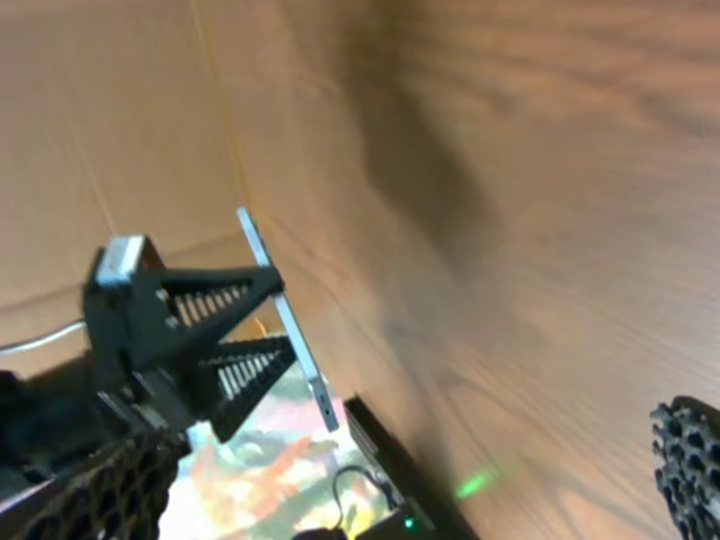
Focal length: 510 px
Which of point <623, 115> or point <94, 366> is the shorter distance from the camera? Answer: point <623, 115>
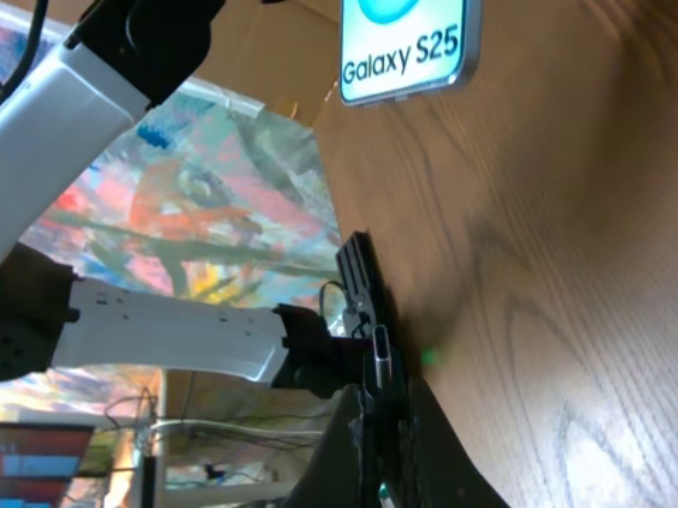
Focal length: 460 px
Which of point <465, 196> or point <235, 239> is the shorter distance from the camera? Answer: point <465, 196>
